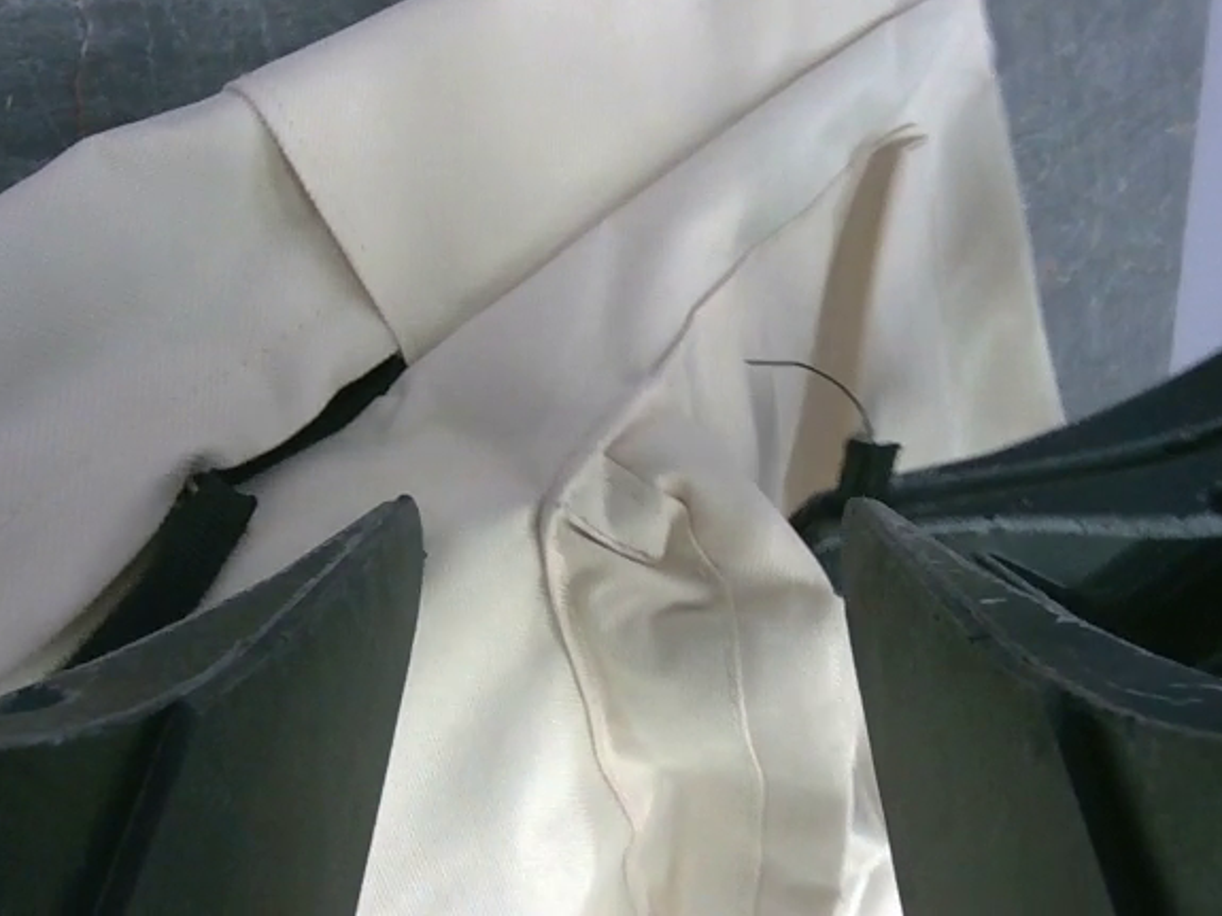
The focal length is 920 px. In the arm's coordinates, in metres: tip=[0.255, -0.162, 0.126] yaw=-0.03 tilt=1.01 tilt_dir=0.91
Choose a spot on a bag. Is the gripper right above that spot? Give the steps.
Bag: pixel (579, 215)
Going straight down, the gripper lands at: (511, 492)
Error right in the image ~ 0.032 m
Error up in the image ~ 0.054 m
Image right, in the arm's axes = (cos(yaw), sin(yaw)) = (cos(-0.03), sin(-0.03)) = (1.000, -0.030)
Image up, in the arm's axes = (-sin(yaw), cos(yaw)) = (0.030, 1.000)
Move = error right * image right + error up * image up = 0.032 * (1.000, -0.030) + 0.054 * (0.030, 1.000) = (0.034, 0.053) m
Goal = tip + move = (0.255, -0.162) + (0.034, 0.053) = (0.289, -0.109) m
Length of the move = sqrt(0.034**2 + 0.053**2) = 0.063 m
Lined up (within 0.02 m)? 0.063 >= 0.02, so no
